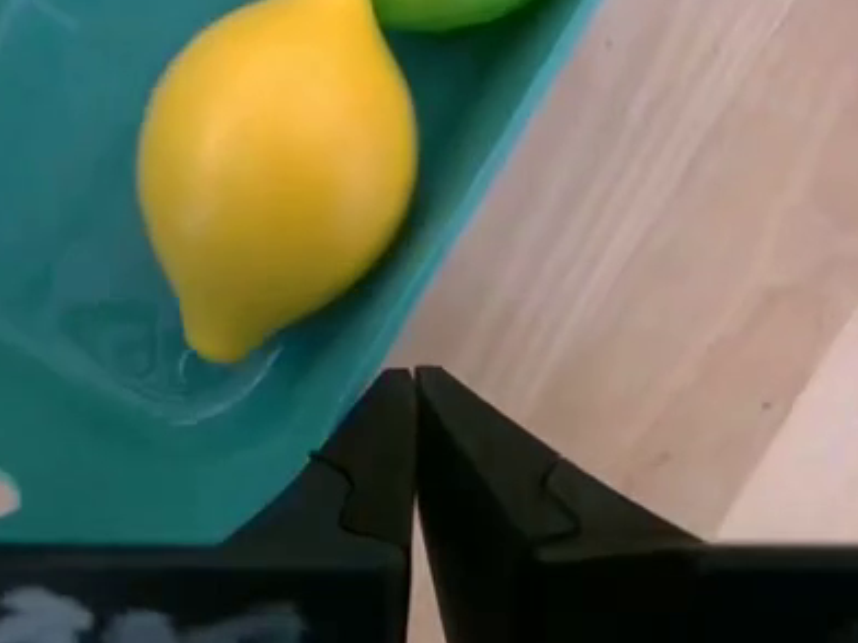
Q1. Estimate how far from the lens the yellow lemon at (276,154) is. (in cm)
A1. 11.1

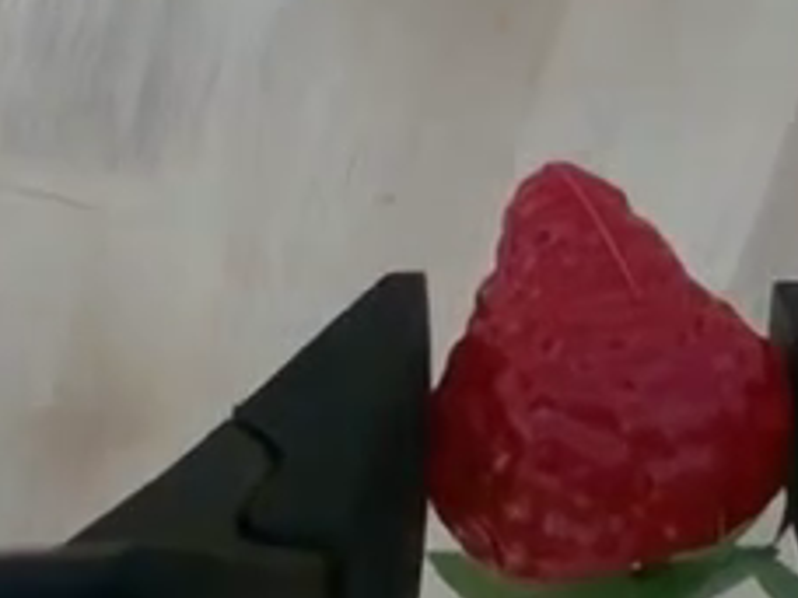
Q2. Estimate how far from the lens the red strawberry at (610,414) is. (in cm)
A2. 8.4

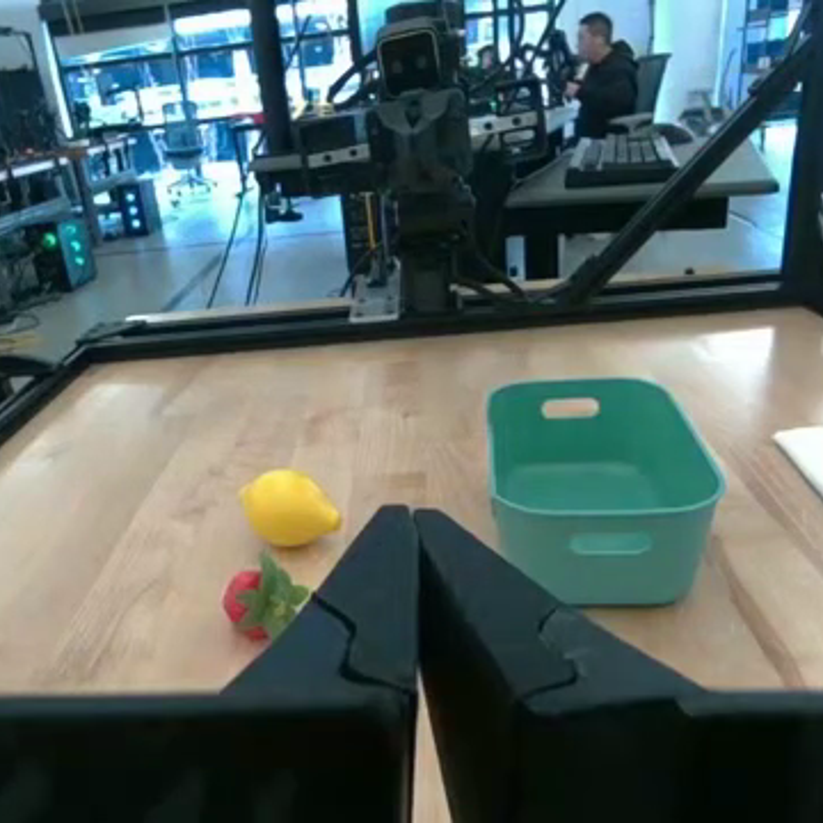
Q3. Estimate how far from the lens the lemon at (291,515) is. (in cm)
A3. 41.0

